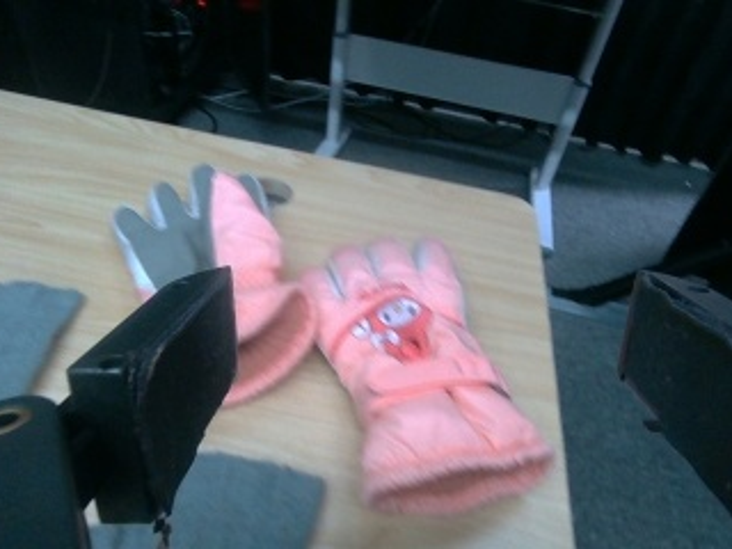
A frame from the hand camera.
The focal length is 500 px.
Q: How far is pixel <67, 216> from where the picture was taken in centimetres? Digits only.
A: 39.3
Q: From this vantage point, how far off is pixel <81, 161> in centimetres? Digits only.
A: 45.3
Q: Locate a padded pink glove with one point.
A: <415, 353>
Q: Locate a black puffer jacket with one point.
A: black puffer jacket not found
